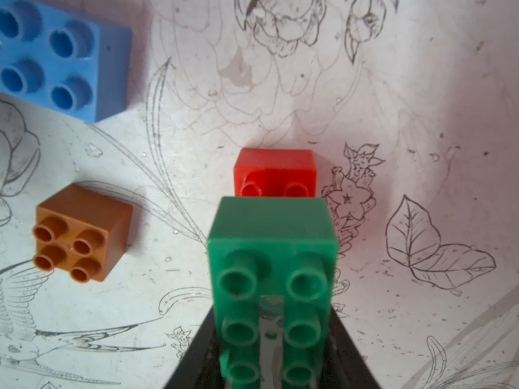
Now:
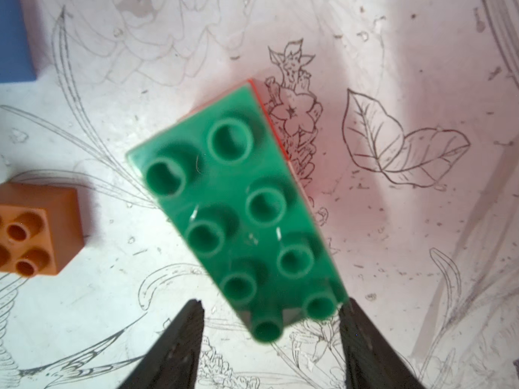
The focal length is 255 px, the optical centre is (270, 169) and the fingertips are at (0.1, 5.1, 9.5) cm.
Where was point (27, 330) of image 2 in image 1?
[53, 301]
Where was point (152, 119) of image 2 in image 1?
[220, 171]
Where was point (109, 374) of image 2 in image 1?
[113, 353]
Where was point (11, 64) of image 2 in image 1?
[110, 101]
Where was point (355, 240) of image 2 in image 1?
[365, 312]
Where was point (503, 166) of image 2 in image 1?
[517, 292]
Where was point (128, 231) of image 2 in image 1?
[168, 251]
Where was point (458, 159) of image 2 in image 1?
[481, 275]
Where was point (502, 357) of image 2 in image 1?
out of view
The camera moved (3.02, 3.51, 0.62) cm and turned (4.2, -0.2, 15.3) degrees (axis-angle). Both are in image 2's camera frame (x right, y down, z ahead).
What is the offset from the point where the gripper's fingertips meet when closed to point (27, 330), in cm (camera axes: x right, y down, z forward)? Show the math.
Same point in image 1: (53, 301)
Lens distortion: small
Corrected for the turn = (53, 301) rotated by (-4.2, 0.2, -15.3) degrees = (91, 381)
Parallax in x = 91 − 27 = 64 px
Pixels from centre = 91 − 270 = -179 px
Depth = (focal length × move right − pixels from centre × move ahead) / parallax = (255 × 3.02 − (-179) × 0.62) / 64 = (770.1 − (-110.98)) / 64 = 881.08 / 64 = 13.8 cm
Right of the camera ≈ -13.2 cm
Down from the camera ≈ 8.2 cm
From the fingertips = (right, down, depth) − fingertips = (-13.2, 8.2, 13.8) − (0.1, 5.1, 9.5) = (-13.3, 3.1, 4.3) cm
Between the fingers? no
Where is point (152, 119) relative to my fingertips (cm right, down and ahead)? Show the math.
Same point in image 1: (220, 171)
Lens distortion: small
Corrected for the turn = (220, 171) rotated by (-4.2, 0.2, -15.3) degrees = (225, 203)
Parallax in y = 203 − 119 = 84 px
Pixels from centre = 203 − 169 = 34 px
Depth = (focal length × move down − pixels from centre × move ahead) / parallax = (255 × 3.51 − 34 × 0.62) / 84 = (895.05 − 21.08) / 84 = 873.97 / 84 = 10.4 cm
Right of the camera = (x − centre x) × depth / focal length = (152 − 270) × 10.4 / 255 = -4.8 cm
Down from the camera = (y − centre y) × depth / focal length = (119 − 169) × 10.4 / 255 = -2.0 cm
From the fingertips = (right, down, depth) − fingertips = (-4.8, -2.0, 10.4) − (0.1, 5.1, 9.5) = (-4.9, -7.1, 0.9) cm
Between the fingers? no
